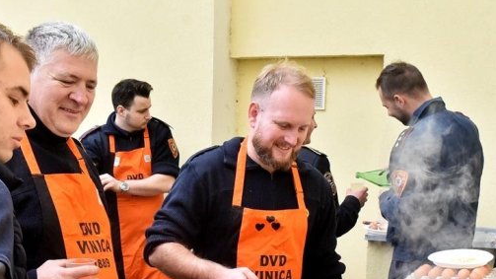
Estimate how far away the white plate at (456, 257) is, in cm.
347.9
